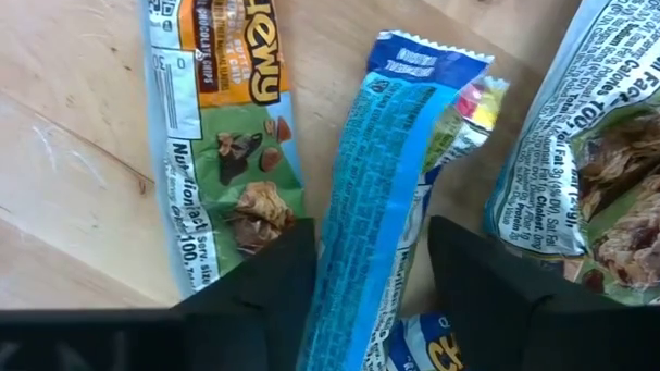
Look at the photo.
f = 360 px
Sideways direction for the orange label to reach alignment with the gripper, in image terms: right.
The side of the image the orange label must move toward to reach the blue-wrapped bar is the right.
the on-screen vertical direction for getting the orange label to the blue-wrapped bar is down
